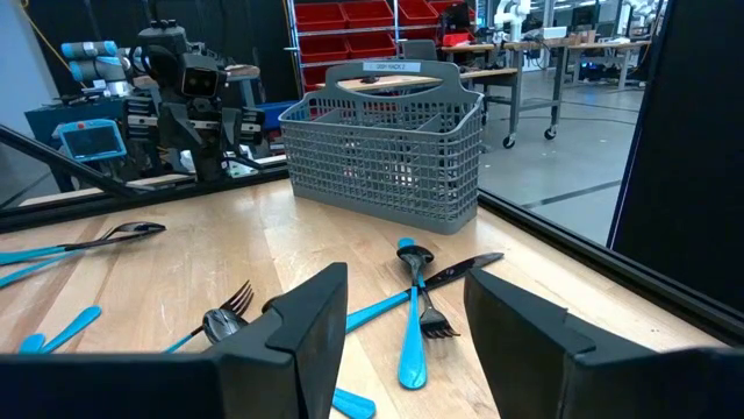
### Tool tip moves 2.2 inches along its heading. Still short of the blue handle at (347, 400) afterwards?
yep

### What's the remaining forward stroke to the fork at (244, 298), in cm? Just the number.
23.3

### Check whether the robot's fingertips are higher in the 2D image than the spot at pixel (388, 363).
yep

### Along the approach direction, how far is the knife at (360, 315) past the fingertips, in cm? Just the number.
19.5

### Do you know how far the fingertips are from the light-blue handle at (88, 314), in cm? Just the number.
41.5

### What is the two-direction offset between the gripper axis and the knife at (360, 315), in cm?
2.3 left, 15.4 down

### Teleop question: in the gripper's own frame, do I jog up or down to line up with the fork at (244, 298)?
down

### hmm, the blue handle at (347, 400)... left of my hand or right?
left

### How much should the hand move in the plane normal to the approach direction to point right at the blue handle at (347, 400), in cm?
3.0 left, 16.3 down

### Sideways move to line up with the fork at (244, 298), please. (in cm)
14.4 left

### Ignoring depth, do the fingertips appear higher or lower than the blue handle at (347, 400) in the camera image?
higher

